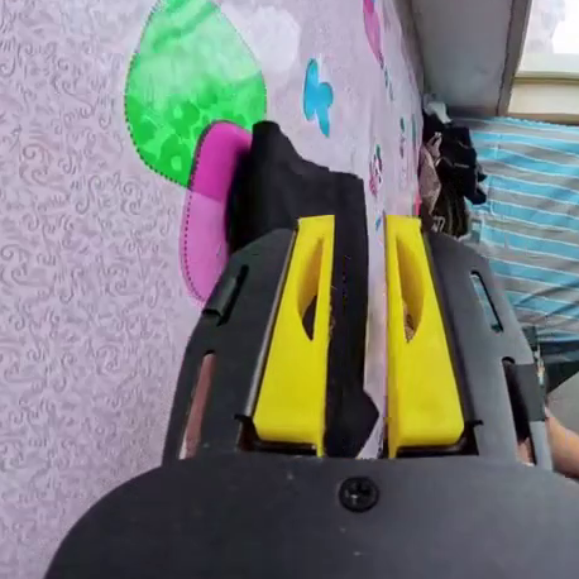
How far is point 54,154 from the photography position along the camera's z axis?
0.429 feet

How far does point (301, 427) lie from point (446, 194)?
4.641 feet

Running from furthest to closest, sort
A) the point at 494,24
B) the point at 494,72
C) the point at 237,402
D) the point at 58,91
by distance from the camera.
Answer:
the point at 494,72
the point at 494,24
the point at 58,91
the point at 237,402

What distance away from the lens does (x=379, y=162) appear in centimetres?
67.8

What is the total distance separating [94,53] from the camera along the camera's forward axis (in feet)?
0.436

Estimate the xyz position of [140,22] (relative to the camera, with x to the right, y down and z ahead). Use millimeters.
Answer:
(-88, -138, 150)

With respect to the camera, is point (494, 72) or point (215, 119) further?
point (494, 72)

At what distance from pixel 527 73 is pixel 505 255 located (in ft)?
3.559

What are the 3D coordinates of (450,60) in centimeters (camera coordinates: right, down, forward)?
(71.0, -102.6, 126.9)

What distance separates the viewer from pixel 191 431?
0.236ft

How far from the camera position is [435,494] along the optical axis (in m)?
0.050

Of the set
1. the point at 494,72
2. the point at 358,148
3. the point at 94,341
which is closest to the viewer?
the point at 94,341

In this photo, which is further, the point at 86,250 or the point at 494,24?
the point at 494,24

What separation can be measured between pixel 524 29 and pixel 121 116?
1574 millimetres

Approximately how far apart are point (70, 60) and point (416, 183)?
49.09 inches

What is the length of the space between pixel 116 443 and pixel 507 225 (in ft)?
5.804

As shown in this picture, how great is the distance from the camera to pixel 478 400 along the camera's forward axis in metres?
0.066

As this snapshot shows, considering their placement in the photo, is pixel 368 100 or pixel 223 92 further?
pixel 368 100

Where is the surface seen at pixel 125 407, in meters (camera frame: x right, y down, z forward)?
(-0.089, 0.065, 0.181)

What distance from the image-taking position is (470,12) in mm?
948

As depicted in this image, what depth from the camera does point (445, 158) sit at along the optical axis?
125.5cm

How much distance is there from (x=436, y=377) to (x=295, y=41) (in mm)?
365

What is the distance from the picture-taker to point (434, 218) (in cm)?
124.8
